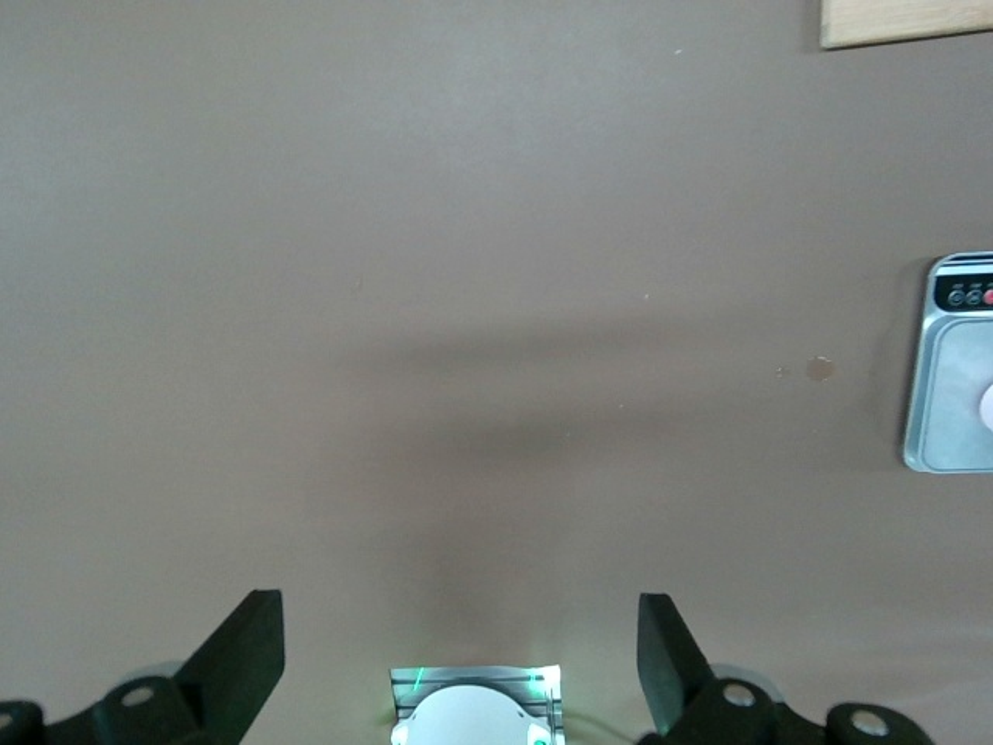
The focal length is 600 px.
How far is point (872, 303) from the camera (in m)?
0.537
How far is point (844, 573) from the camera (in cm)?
62.1
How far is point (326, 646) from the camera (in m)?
0.686
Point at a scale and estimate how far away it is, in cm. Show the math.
Location: (950, 388)
Edges: (947, 256), (947, 472)
Span in the image = 472 − 256 = 216 px
Physical span ≈ 19.7 cm
Distance from the camera = focal length × physical span / span in the image = 600 × 19.7 / 216 = 54.7 cm
